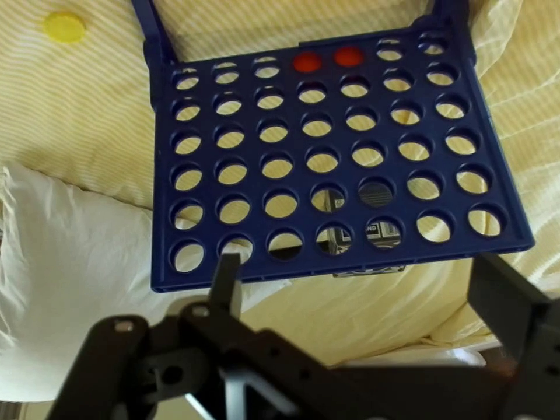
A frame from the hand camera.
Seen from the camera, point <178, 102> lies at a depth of 36.8 cm.
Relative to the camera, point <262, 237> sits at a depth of 31.3 cm.
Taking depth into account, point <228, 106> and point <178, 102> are 4.3 cm apart.
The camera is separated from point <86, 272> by 58.2 cm.
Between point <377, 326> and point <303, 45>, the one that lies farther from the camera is point <377, 326>.
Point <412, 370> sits 9.5 cm from the camera.
